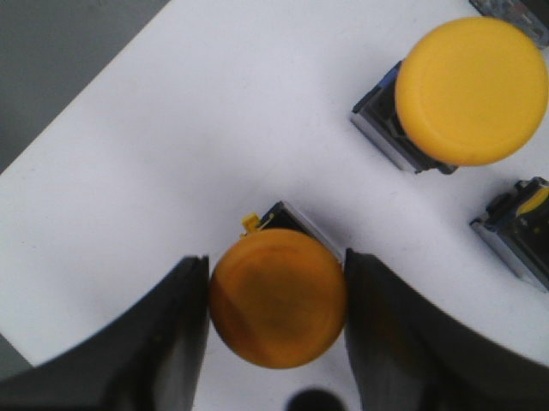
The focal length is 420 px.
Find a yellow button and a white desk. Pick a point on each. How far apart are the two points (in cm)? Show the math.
Yellow button: pixel (276, 296), depth ≈ 11.2 cm
White desk: pixel (171, 154), depth ≈ 18.8 cm
Offset in the image plane ≈ 6.4 cm
Depth offset = 18.8 - 11.2 = 7.6 cm
Straight-line distance = √(offset in the image plane² + depth offset²) = √(6.4² + 7.6²) = 9.9 cm
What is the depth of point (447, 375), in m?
0.06
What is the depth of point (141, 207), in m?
0.19
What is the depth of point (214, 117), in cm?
18.7
